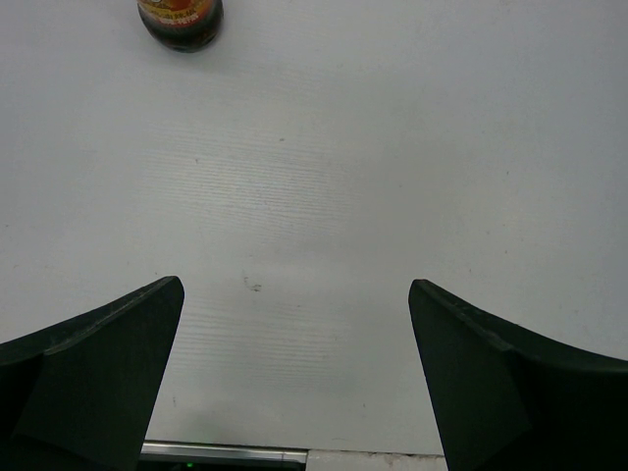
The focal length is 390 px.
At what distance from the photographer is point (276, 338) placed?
33.0 centimetres

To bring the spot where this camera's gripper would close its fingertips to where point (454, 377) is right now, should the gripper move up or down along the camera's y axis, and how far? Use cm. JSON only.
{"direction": "down", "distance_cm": 2.0}

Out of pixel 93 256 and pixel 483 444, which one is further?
pixel 93 256

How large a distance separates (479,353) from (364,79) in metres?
0.303

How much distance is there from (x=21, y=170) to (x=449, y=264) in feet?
1.221

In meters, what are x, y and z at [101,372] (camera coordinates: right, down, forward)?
(-0.051, 0.032, 0.092)

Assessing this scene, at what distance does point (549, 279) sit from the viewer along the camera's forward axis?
1.183ft

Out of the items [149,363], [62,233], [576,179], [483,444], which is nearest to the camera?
[483,444]

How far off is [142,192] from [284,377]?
0.196m

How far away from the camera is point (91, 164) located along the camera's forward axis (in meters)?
0.313

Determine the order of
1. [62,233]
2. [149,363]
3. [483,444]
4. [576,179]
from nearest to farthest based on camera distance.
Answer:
[483,444], [149,363], [62,233], [576,179]

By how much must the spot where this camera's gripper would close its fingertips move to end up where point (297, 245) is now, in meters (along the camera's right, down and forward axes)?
(-0.005, -0.014, 0.183)

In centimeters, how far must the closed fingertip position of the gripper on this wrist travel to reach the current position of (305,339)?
19.5

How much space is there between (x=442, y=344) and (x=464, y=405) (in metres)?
0.020

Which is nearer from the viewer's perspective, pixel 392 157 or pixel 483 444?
pixel 483 444

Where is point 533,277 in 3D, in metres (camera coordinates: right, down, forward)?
(0.211, 0.033, 0.359)

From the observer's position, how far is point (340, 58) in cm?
33.8

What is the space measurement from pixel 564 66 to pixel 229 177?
1.102 ft

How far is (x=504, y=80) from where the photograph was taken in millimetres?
357

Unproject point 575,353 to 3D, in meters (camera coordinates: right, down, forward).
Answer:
(0.054, 0.023, 0.077)

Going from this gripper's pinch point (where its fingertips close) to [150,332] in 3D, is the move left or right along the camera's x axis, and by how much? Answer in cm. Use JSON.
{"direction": "left", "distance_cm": 4.5}

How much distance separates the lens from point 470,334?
0.311ft

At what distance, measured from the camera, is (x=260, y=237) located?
1.079 ft

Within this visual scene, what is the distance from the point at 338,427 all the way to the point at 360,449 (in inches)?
1.16

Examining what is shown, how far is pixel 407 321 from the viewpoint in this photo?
0.344 metres

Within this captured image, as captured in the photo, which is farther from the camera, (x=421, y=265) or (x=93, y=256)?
(x=421, y=265)

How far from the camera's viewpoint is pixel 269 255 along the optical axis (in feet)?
1.081
